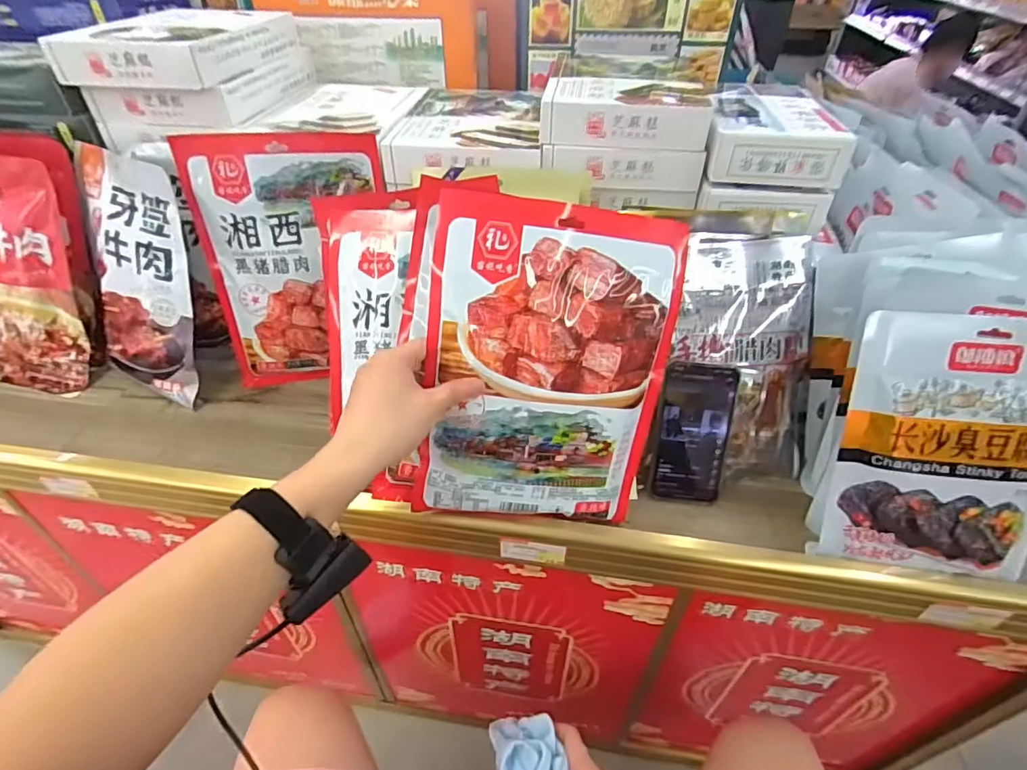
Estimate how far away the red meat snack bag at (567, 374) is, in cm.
48.3
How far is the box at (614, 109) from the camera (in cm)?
63.0
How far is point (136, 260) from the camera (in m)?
0.644
